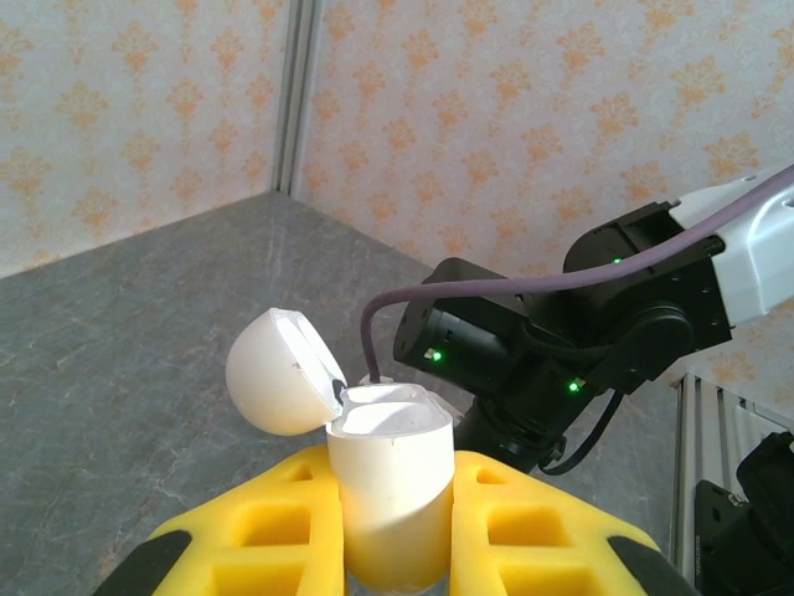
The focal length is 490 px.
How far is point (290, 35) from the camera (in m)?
0.754
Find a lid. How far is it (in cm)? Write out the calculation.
Position in the image: (282, 369)
Edges: (248, 327), (315, 428)
Apparent size = sqrt((315 - 248)^2 + (428 - 327)^2) = 121 px
Actual size ≈ 1.9 cm
Depth = focal length * actual size / apparent size = 490 * 1.9 / 121 = 7.7 cm
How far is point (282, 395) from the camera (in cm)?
7.3
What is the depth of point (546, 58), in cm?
62.2
